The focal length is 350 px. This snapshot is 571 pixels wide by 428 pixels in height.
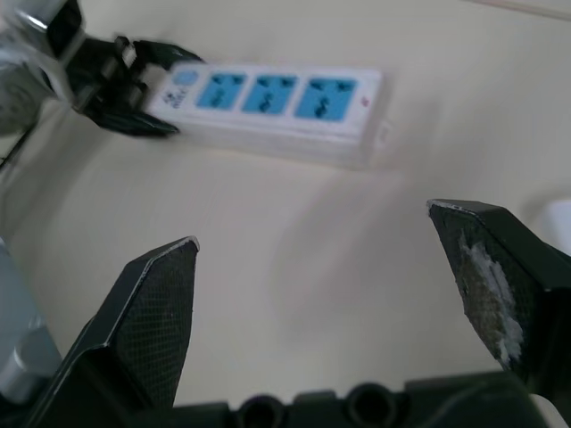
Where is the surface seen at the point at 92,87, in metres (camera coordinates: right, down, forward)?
(-0.151, -0.101, 0.280)

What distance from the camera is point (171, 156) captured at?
0.280 m

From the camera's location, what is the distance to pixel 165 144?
0.288 metres

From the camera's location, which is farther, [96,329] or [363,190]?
[363,190]

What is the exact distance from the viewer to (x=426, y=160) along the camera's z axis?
0.668ft

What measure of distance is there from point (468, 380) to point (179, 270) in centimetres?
6.7

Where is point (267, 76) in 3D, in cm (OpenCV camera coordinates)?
(-1.0, -9.5, 24.3)

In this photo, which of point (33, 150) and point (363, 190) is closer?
point (363, 190)

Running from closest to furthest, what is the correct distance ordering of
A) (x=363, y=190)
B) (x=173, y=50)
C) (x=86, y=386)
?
(x=86, y=386) < (x=363, y=190) < (x=173, y=50)

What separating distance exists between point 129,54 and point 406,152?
0.251 m

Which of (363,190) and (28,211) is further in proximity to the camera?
(28,211)

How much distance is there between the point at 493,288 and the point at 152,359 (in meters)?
0.070

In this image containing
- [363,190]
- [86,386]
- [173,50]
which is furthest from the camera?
[173,50]

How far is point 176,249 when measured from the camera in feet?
0.289

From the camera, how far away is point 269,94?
235 millimetres

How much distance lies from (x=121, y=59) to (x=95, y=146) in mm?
79

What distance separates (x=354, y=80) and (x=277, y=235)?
109 mm

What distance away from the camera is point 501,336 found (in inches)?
2.78

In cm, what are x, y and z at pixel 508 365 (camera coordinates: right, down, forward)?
(4.5, 3.0, 6.9)

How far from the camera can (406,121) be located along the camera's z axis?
217 millimetres

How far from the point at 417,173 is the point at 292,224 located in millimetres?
79

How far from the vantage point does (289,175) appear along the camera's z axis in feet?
0.763

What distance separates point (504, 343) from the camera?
0.070 meters
